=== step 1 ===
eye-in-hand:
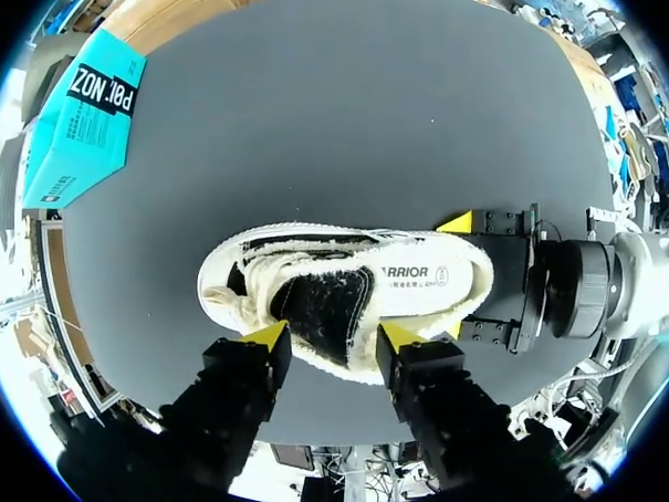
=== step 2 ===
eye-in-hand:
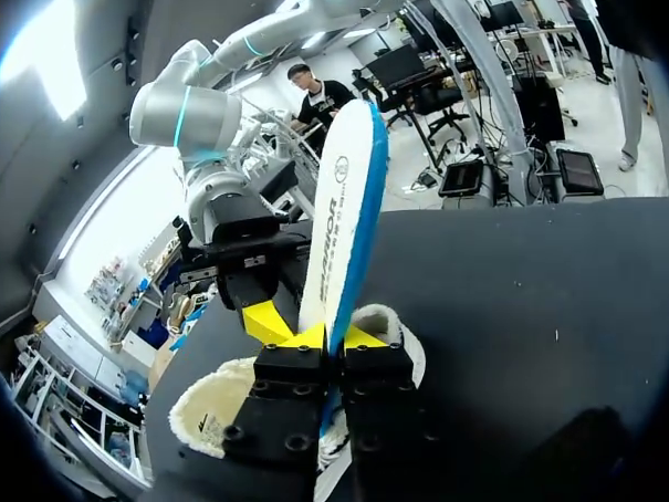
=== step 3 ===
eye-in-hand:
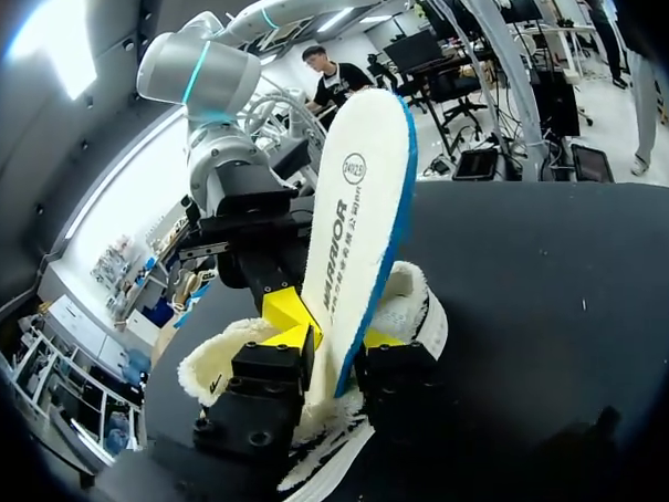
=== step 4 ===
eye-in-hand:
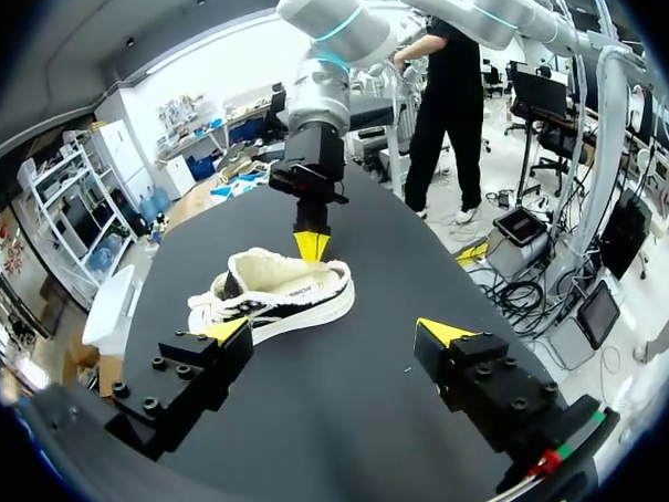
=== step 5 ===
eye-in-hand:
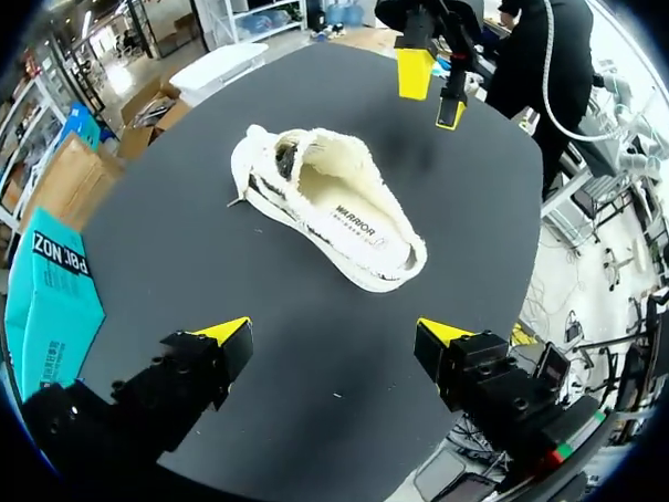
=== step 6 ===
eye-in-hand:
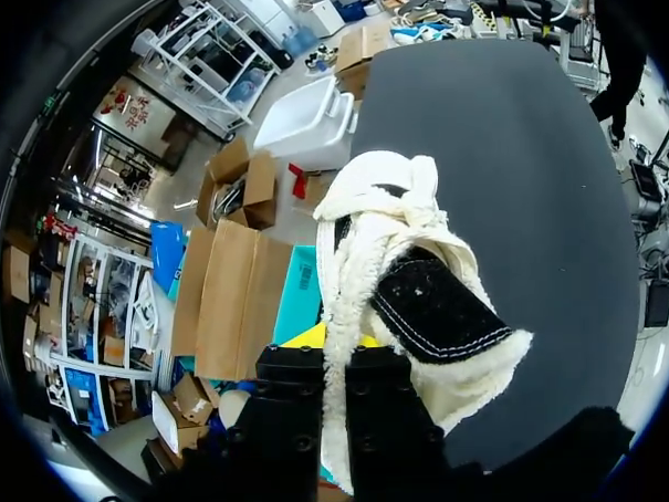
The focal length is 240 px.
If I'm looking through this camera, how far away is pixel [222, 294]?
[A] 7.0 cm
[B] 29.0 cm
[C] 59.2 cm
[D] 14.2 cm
C
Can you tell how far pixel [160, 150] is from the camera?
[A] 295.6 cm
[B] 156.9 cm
A
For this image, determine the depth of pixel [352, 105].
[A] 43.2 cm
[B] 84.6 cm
B
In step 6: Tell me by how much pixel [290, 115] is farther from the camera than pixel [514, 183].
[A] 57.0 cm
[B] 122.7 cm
A
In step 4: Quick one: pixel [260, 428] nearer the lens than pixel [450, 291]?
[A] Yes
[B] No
A
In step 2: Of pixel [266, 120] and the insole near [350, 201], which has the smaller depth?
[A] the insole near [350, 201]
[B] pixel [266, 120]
A
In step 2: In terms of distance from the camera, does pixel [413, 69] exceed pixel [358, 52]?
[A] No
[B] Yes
A
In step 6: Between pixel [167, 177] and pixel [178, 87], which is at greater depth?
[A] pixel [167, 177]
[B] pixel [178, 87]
A
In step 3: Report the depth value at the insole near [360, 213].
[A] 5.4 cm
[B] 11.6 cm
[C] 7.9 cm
C
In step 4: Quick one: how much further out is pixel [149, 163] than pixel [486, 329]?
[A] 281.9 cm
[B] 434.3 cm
A
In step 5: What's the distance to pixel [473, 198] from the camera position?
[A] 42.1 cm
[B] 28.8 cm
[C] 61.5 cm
B
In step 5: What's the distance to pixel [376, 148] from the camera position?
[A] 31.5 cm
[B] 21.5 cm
A
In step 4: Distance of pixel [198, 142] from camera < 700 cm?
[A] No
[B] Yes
B
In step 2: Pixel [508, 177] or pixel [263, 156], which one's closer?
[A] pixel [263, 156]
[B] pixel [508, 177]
B
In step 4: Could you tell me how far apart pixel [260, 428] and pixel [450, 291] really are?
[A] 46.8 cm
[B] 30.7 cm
B
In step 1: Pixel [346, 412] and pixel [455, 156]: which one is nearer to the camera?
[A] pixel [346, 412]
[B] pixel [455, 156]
B
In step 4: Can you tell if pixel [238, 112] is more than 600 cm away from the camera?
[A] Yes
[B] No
B
